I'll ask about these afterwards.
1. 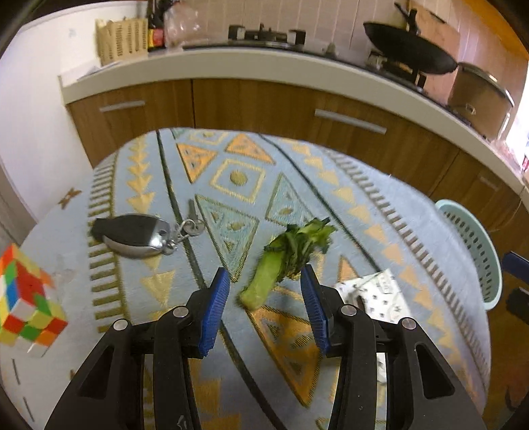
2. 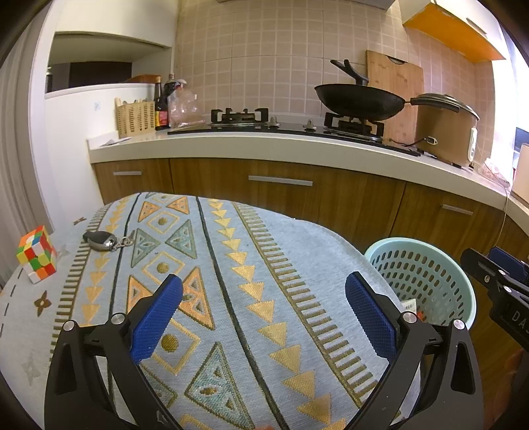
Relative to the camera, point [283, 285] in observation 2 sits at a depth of 21.2 centimeters.
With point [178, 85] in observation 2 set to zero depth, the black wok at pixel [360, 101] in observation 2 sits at -32.1 centimeters.
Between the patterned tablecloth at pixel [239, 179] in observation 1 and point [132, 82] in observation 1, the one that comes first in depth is the patterned tablecloth at pixel [239, 179] in observation 1.
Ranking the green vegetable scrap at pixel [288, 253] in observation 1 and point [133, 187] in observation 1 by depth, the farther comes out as point [133, 187] in observation 1.
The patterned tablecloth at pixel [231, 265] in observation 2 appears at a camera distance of 23.1 centimeters.
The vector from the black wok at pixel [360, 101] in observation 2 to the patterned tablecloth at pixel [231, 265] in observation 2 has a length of 54.7 centimeters.
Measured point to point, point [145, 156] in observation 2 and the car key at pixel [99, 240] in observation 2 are 33.5 centimeters apart.
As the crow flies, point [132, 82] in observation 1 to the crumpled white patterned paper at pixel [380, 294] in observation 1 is 50.5 centimeters.
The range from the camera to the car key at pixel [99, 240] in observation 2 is 22.5 centimeters.
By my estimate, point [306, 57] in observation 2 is 70.6 centimeters from the camera.
